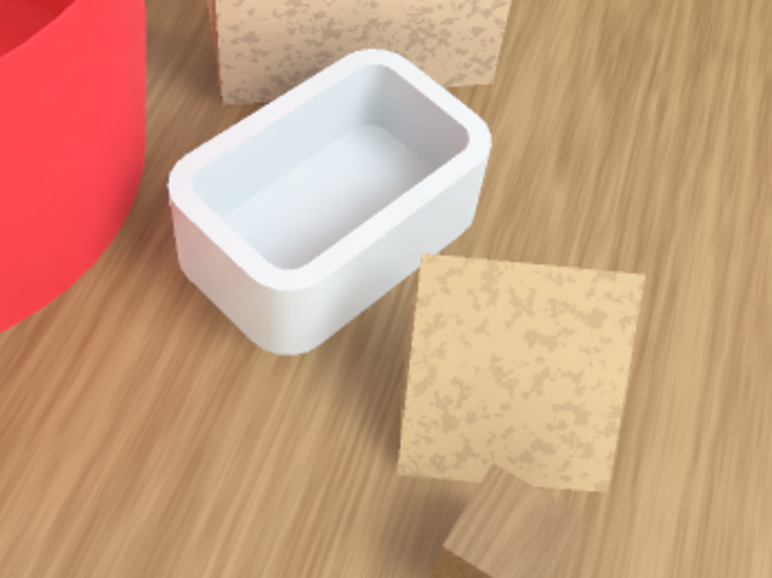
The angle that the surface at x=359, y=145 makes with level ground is 0 deg.
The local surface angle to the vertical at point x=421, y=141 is 1 deg.
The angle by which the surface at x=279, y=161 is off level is 90 deg.
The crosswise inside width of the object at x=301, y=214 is 2 inches.
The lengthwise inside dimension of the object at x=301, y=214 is 3 inches.
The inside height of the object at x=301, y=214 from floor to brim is 1 inch.
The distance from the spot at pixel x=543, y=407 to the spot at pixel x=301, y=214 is 4 inches.
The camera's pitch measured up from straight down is 33 deg.
